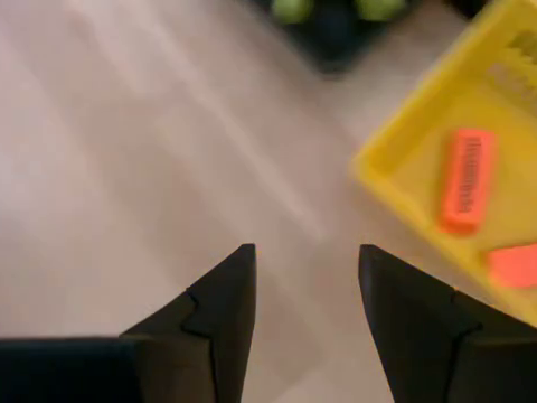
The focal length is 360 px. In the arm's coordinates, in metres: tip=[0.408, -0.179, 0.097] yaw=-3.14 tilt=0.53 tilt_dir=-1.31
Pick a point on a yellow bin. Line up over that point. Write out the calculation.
Yellow bin: pixel (397, 168)
Where the gripper would land: (323, 257)
Offset right in the image ≈ 0.044 m
Offset up in the image ≈ 0.052 m
Image right, in the arm's axes = (cos(yaw), sin(yaw)) = (cos(-3.14), sin(-3.14)) = (-1.000, -0.002)
Image up, in the arm's axes = (-sin(yaw), cos(yaw)) = (0.002, -1.000)
Move = offset right × image right + offset up × image up = 0.044 × (-1.000, -0.002) + 0.052 × (0.002, -1.000) = (-0.044, -0.052) m
Target = tip + move = (0.408, -0.179) + (-0.044, -0.052) = (0.364, -0.231) m
Distance to move = √((-0.044)² + (-0.052)²) = 0.068 m
Lined up to begin with (within 0.02 m)? 0.068 ≥ 0.02, so no
